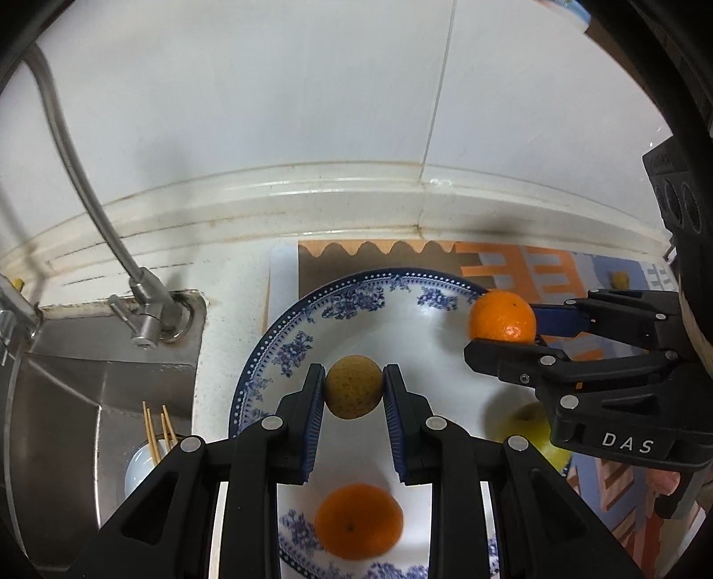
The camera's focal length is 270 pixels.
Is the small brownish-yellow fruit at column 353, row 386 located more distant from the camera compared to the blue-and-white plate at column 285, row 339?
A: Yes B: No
B: No

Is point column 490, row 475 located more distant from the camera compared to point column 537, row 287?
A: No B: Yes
A: No

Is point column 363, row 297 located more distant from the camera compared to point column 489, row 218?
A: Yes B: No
B: No

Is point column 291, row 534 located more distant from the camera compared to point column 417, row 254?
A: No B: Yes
A: No

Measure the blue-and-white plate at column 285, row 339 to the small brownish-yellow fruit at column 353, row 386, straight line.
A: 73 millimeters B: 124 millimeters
A: 73 millimeters

